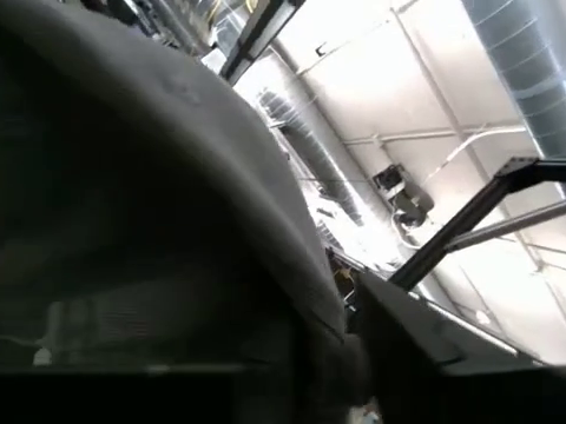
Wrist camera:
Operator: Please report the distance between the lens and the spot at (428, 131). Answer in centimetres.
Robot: 339.2
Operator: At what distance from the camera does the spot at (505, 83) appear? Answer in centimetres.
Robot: 175.8
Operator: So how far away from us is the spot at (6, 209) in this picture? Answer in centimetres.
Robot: 10.3
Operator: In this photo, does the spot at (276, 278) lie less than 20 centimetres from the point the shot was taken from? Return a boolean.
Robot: true
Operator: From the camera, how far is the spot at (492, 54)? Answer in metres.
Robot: 1.698
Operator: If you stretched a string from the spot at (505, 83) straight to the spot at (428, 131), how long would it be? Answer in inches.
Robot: 65.3
